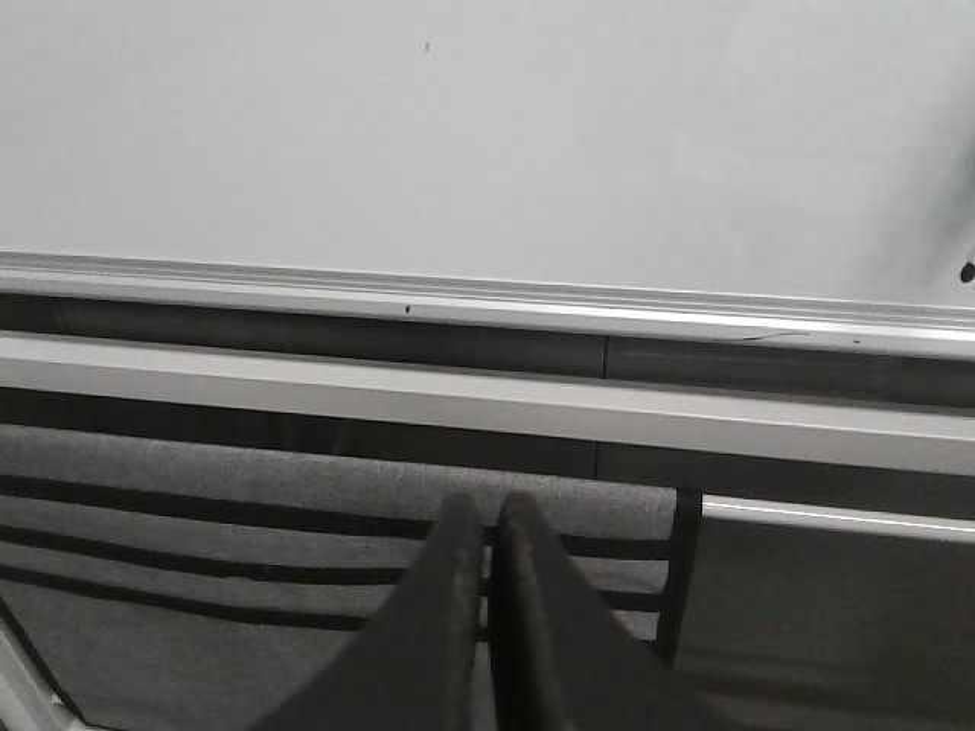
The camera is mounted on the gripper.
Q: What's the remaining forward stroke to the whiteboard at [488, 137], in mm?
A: The whiteboard at [488, 137]: 150 mm.
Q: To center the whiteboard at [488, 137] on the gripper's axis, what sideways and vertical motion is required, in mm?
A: You'd move 2 mm to the right and 47 mm up.
